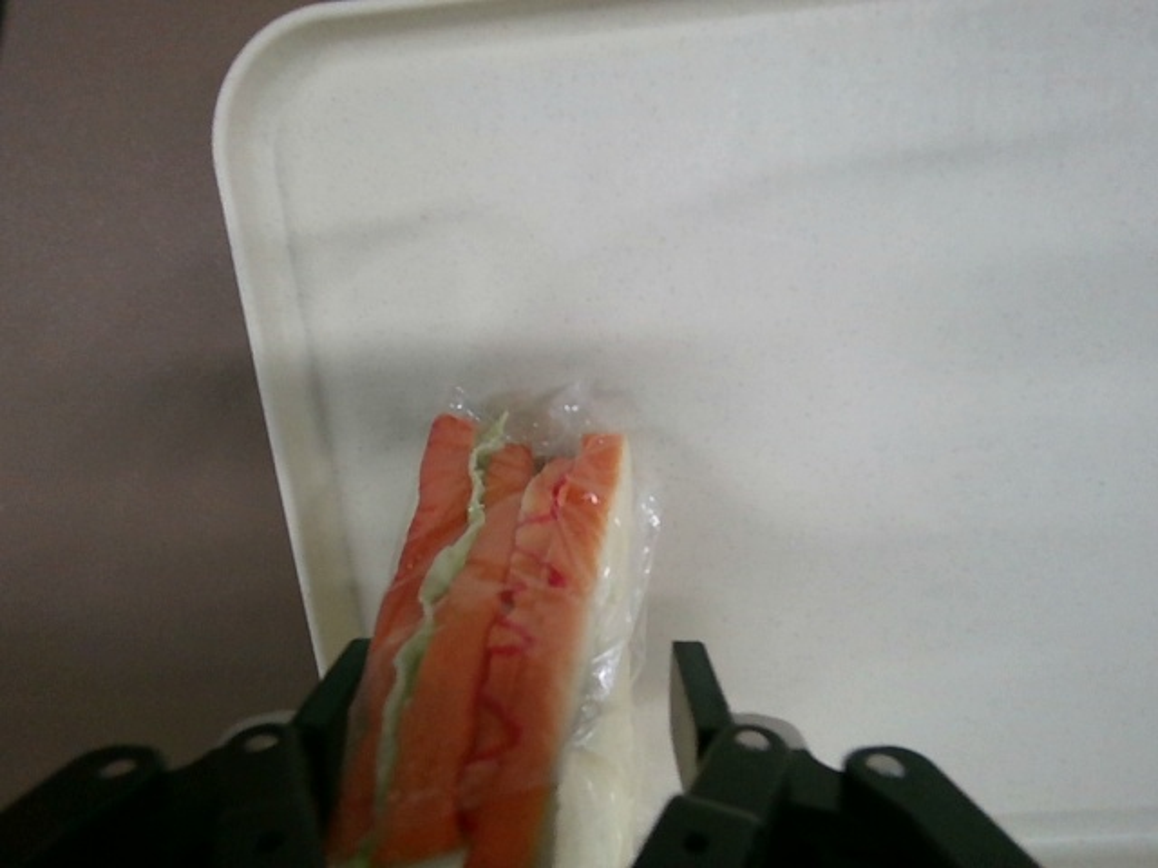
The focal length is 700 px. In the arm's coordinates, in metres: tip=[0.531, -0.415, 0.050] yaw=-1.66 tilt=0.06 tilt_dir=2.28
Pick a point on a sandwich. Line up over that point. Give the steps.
Sandwich: pixel (498, 669)
Going straight down, the gripper lands at: (531, 668)
Offset right in the image ≈ -0.003 m
Offset up in the image ≈ 0.018 m
Image right, in the arm's axes = (cos(yaw), sin(yaw)) = (cos(-1.66), sin(-1.66)) = (-0.089, -0.996)
Image up, in the arm's axes = (-sin(yaw), cos(yaw)) = (0.996, -0.089)
Move = offset right * image right + offset up * image up = -0.003 * (-0.089, -0.996) + 0.018 * (0.996, -0.089) = (0.018, 0.001) m
New position = tip + move = (0.531, -0.415) + (0.018, 0.001) = (0.549, -0.414) m
Length of the move = sqrt(0.018^2 + 0.001^2) = 0.018 m
Lined up before the move (within 0.02 m)? 0.018 < 0.02, so yes
